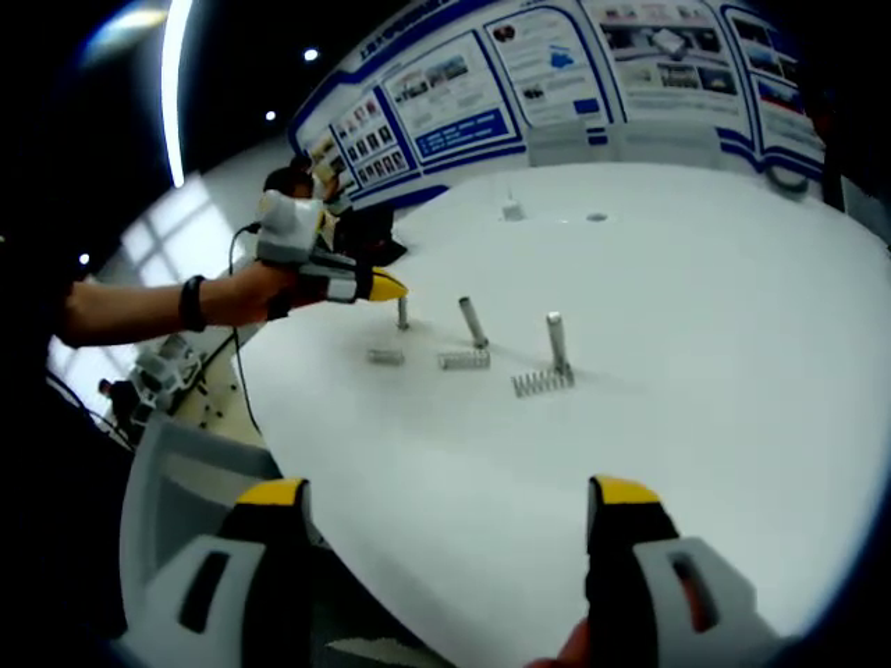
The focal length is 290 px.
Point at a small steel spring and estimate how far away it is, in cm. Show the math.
Position in the image: (478, 358)
Edges: (439, 362), (489, 359)
Size in pixels = √((489 − 439)² + (362 − 359)²) = 50 px
Physical size ≈ 5.2 cm
Distance = focal length × physical size ÷ size in pixels = 290 × 5.2 ÷ 50 = 30.2 cm
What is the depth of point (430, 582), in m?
0.145
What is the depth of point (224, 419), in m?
1.870
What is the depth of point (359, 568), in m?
0.164
